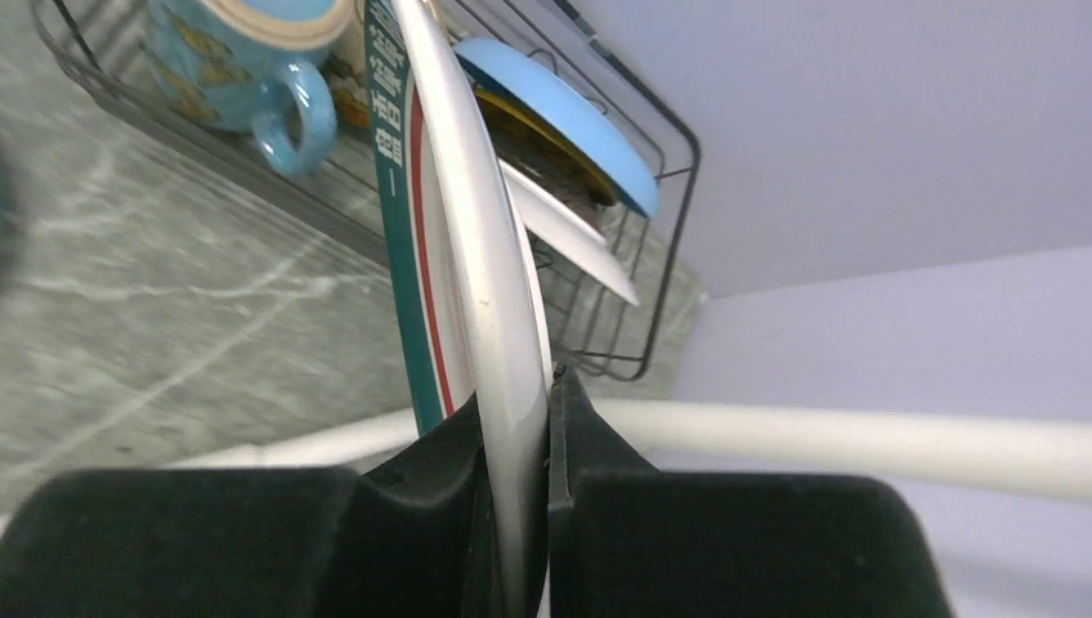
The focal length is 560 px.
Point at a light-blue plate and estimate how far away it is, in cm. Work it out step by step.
Position in the image: (502, 70)
Endpoints: (469, 39), (658, 196)
Size in the image = √((658 − 469)² + (196 − 39)²) = 246 px
True size ≈ 16.7 cm
Depth = focal length × true size / size in the image = 560 × 16.7 / 246 = 38.0 cm
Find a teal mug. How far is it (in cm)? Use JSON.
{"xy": [237, 50], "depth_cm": 27.1}
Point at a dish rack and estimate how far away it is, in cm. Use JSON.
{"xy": [604, 331], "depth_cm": 57.8}
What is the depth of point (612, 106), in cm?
51.0
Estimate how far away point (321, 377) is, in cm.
39.3
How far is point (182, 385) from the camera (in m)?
0.340
